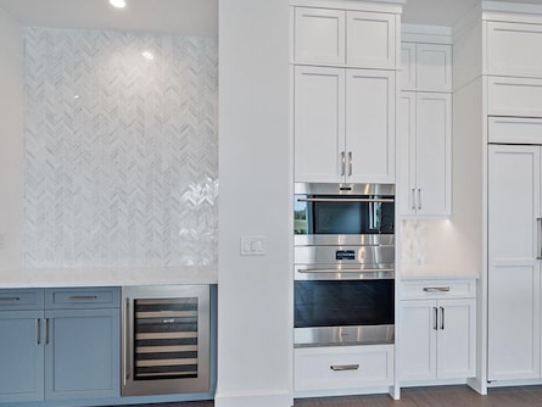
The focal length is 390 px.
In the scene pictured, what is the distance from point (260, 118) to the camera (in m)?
2.56

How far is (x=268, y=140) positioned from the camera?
8.42 ft

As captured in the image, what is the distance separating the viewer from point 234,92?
2548mm

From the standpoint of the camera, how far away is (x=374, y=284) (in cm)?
278

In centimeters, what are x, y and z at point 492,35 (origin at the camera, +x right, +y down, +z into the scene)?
(167, -126, 297)

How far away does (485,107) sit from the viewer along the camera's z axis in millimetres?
2936

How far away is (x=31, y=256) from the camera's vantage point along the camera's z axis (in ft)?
10.5

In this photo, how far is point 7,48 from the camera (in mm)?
3068

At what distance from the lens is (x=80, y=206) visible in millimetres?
3269

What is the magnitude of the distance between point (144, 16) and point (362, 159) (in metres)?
2.04

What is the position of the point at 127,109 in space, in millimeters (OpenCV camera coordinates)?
(-1242, -811, 3358)

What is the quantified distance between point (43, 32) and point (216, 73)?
1460mm

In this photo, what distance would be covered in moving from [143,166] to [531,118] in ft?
10.3

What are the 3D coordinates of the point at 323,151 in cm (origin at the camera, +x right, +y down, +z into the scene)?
(37, -36, 272)

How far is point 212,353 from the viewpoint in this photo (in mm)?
2695

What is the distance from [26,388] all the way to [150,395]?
81 centimetres

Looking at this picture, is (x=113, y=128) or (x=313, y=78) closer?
(x=313, y=78)

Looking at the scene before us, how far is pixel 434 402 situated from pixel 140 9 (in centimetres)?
364

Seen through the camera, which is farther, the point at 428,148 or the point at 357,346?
the point at 428,148

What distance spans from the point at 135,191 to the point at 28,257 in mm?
1034
